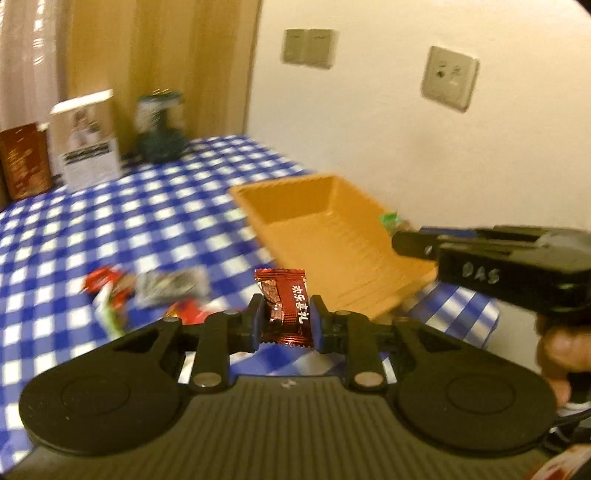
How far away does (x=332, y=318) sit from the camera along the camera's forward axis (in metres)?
0.104

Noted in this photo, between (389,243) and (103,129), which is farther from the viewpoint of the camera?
(103,129)

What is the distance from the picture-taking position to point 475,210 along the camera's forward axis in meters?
0.354

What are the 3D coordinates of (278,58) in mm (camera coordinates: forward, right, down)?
(609, -22, -446)

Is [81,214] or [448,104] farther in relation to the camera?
[81,214]

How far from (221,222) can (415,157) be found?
13.40 inches

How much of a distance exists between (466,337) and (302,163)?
515 millimetres

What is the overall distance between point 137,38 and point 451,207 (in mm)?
752

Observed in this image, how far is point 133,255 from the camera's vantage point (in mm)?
347

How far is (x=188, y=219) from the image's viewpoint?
0.433m

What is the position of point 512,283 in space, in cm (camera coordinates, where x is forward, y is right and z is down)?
(8.3, 9.2, 2.1)

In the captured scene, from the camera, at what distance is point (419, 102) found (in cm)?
37.9

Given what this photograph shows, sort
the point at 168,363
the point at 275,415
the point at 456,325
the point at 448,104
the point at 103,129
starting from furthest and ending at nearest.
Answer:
the point at 103,129, the point at 448,104, the point at 456,325, the point at 168,363, the point at 275,415

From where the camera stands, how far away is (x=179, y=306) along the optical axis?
0.905ft

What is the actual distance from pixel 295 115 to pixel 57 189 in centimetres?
58.9

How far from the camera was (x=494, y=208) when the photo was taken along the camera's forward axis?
0.329 meters

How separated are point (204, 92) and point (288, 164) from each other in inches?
12.36

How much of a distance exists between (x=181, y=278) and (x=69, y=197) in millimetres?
375

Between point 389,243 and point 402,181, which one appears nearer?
point 389,243

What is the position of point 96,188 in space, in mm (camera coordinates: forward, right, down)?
(475, -399, -94)

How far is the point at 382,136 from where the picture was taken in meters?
0.459

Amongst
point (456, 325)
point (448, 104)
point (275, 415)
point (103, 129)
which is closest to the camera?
point (275, 415)

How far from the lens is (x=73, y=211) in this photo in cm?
40.5
